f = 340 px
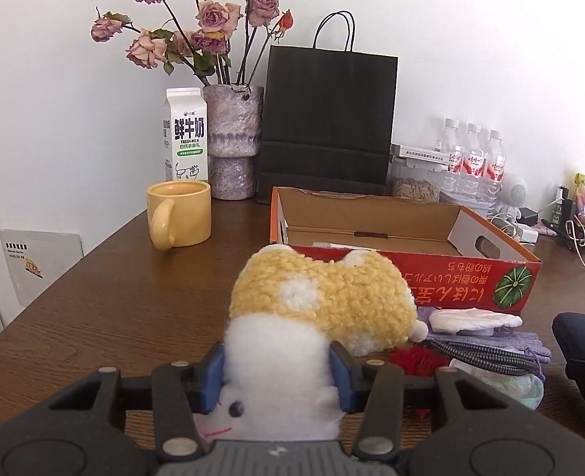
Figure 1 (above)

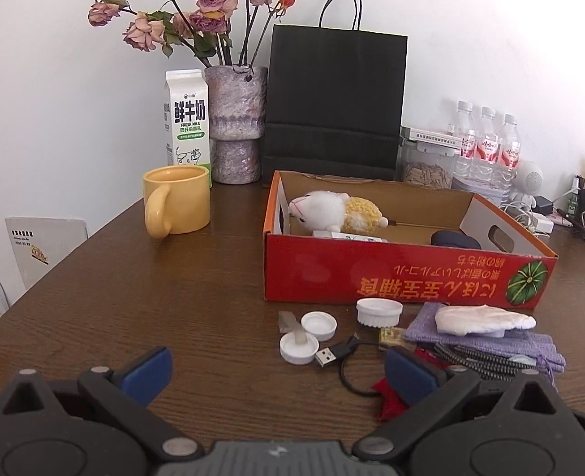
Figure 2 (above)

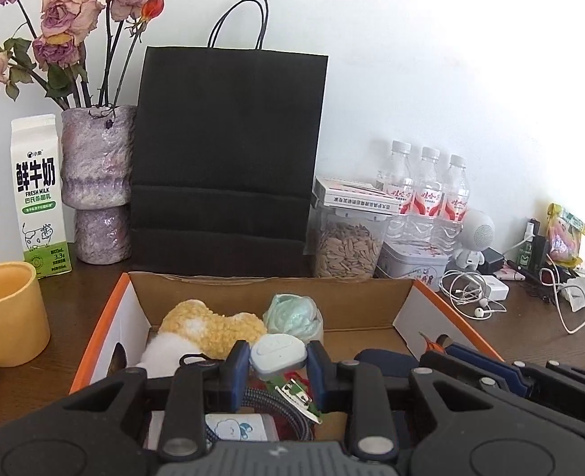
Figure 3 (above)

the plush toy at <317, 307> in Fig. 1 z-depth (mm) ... 146
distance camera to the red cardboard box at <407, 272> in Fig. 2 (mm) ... 295
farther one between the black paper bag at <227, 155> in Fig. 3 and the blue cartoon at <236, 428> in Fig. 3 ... black paper bag
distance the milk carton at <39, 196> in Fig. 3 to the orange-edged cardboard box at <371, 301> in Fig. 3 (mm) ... 456
